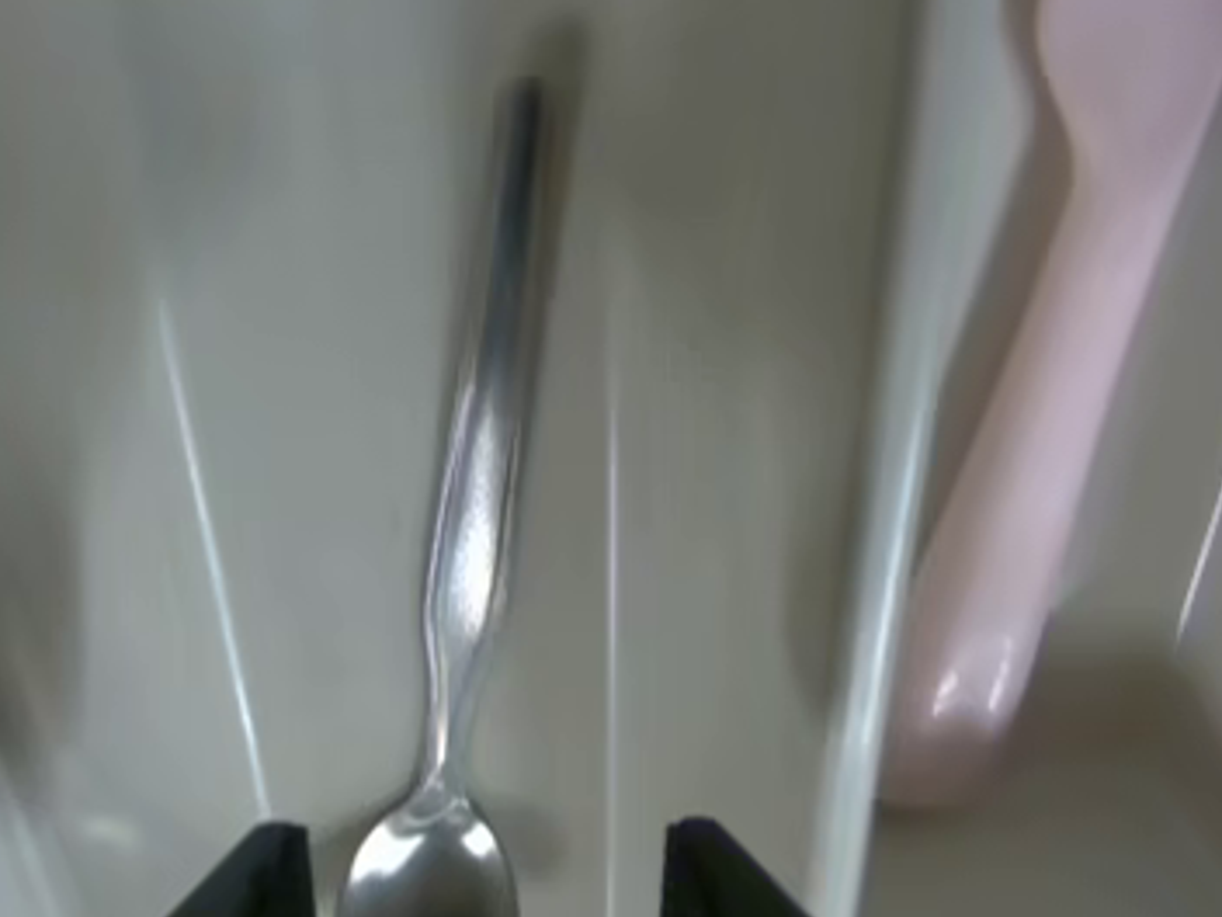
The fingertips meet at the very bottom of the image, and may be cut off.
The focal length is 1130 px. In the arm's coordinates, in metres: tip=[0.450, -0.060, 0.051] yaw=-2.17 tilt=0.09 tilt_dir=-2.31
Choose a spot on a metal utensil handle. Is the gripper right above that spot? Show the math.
Metal utensil handle: at (466, 578)
Where the gripper would land: (452, 553)
Offset right in the picture ≈ 0.001 m
Offset up in the picture ≈ -0.004 m
Picture right, in the arm's axes = (cos(yaw), sin(yaw)) = (cos(-2.17), sin(-2.17)) = (-0.564, -0.826)
Picture up, in the arm's axes = (-sin(yaw), cos(yaw)) = (0.826, -0.564)
Move = offset right × picture right + offset up × picture up = 0.001 × (-0.564, -0.826) + (-0.004) × (0.826, -0.564) = (-0.004, 0.001) m
Target = tip + move = (0.450, -0.060) + (-0.004, 0.001) = (0.446, -0.059) m
Distance to move = √((-0.004)² + 0.001²) = 0.004 m
Lined up (within 0.02 m)? 0.004 < 0.02, so yes
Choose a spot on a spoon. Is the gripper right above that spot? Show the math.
Spoon: at (428, 897)
Where the gripper would land: (452, 553)
Offset right in the picture ≈ -0.004 m
Offset up in the picture ≈ -0.056 m
Picture right, in the arm's axes = (cos(yaw), sin(yaw)) = (cos(-2.17), sin(-2.17)) = (-0.564, -0.826)
Picture up, in the arm's axes = (-sin(yaw), cos(yaw)) = (0.826, -0.564)
Move = offset right × picture right + offset up × picture up = -0.004 × (-0.564, -0.826) + (-0.056) × (0.826, -0.564) = (-0.044, 0.035) m
Target = tip + move = (0.450, -0.060) + (-0.044, 0.035) = (0.406, -0.025) m
Distance to move = √((-0.044)² + 0.035²) = 0.056 m
Lined up (within 0.02 m)? 0.056 ≥ 0.02, so no
